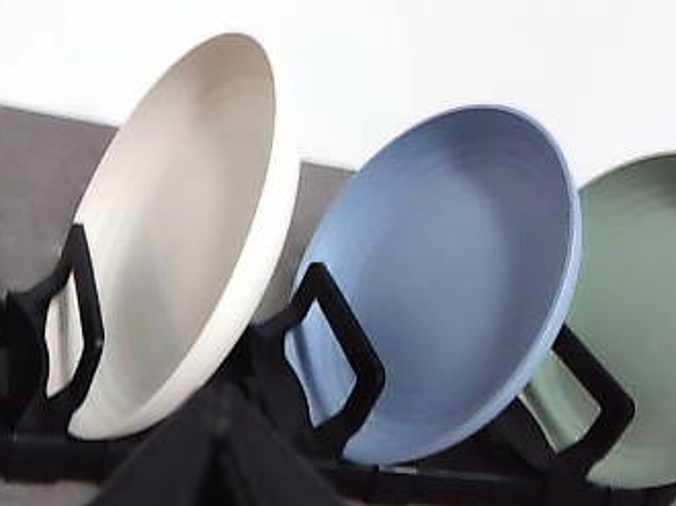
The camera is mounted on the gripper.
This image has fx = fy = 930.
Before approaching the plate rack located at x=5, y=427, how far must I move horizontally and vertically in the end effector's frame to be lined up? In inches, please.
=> left: 3.6 in, down: 6.1 in
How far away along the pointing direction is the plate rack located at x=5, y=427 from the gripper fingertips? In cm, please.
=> 24.0 cm
